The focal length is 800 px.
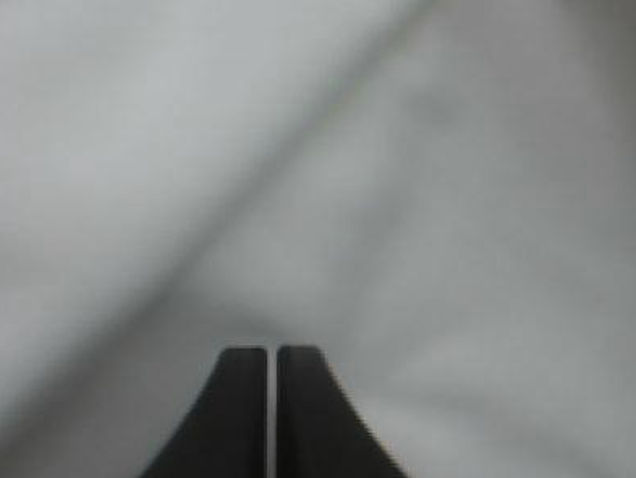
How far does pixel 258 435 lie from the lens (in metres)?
0.095

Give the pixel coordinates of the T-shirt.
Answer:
(81,167)

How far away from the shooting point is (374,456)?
89 millimetres

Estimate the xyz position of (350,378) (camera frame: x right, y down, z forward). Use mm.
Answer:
(6, 27, 159)

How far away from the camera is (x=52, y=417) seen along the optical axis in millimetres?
142

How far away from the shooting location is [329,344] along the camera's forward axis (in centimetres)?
15.8

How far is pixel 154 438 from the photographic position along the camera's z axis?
149mm

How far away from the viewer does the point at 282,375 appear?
0.108 meters

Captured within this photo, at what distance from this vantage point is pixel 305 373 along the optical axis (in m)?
0.108

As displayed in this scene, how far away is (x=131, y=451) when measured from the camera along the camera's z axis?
0.147 meters
